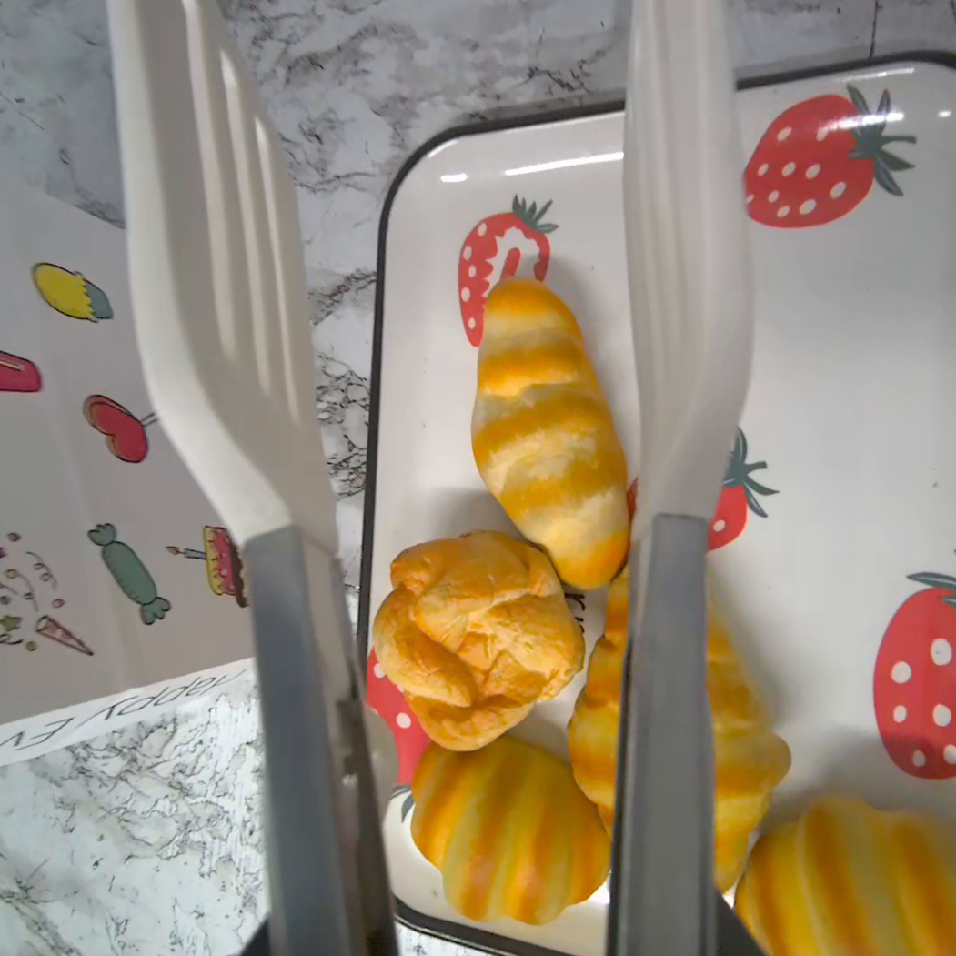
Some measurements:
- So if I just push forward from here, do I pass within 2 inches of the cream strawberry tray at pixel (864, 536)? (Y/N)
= N
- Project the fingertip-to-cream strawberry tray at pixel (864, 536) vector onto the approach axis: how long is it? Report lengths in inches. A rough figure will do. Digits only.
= 6
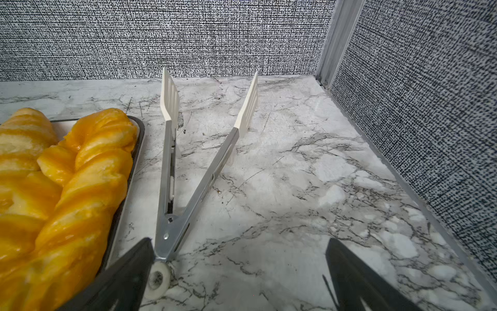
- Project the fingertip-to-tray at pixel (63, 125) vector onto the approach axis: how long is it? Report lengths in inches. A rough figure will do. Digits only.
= 7
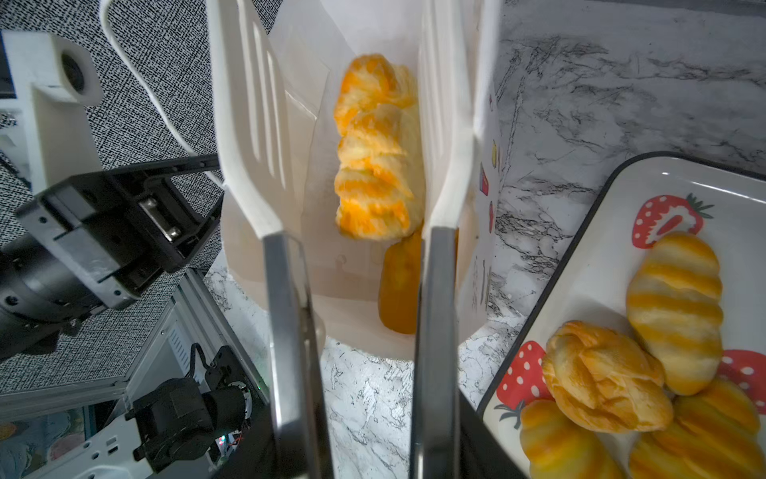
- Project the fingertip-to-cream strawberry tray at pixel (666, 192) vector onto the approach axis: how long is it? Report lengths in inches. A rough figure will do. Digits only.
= 8
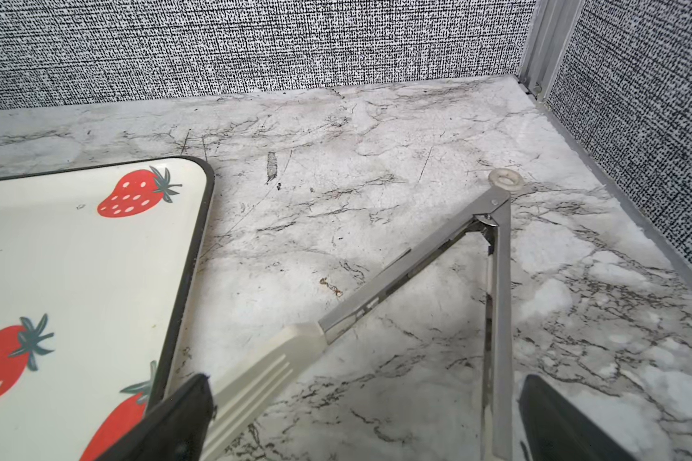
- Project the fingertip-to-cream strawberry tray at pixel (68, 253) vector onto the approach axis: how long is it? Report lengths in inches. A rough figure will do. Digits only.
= 5
